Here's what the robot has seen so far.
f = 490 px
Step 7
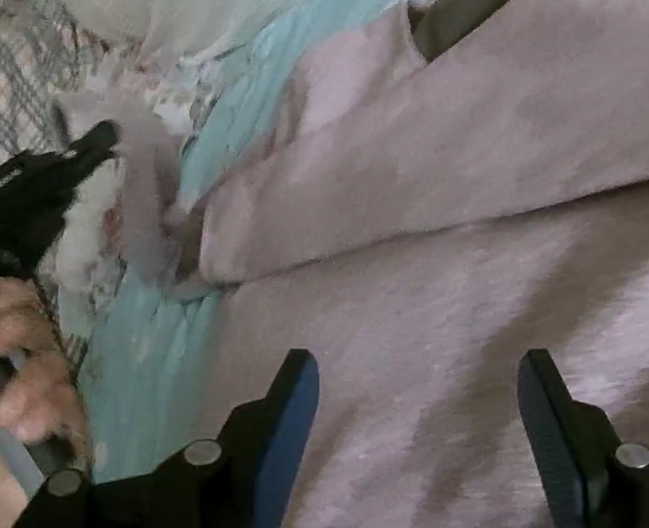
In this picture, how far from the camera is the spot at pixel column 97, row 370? Approx. 59.4 cm.
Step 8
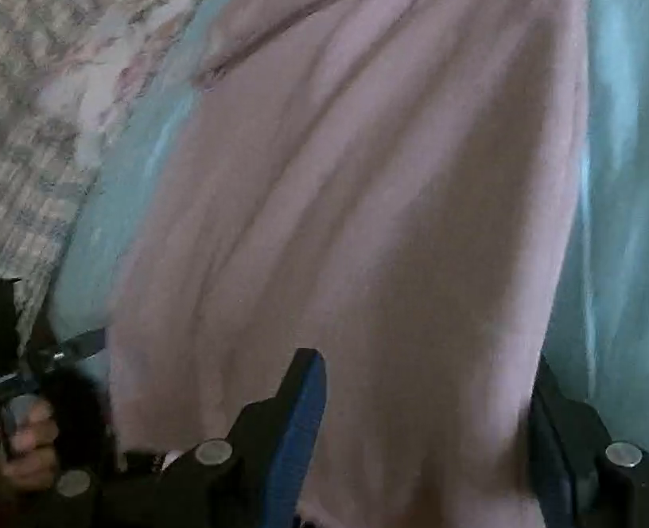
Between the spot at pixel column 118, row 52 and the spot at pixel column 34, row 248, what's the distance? Approx. 37.8 cm.
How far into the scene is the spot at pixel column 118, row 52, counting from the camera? Approx. 80.0 cm.
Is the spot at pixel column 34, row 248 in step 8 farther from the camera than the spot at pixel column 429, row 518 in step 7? Yes.
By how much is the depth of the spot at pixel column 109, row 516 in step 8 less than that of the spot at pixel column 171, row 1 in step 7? 55.7 cm.
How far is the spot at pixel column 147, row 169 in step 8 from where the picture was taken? Approx. 60.1 cm.
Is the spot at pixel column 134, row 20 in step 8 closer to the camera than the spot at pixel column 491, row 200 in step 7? No.
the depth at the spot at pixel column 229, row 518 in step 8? Approx. 7.6 cm.
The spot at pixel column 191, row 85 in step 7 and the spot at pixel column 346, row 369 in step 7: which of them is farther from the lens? The spot at pixel column 191, row 85 in step 7.
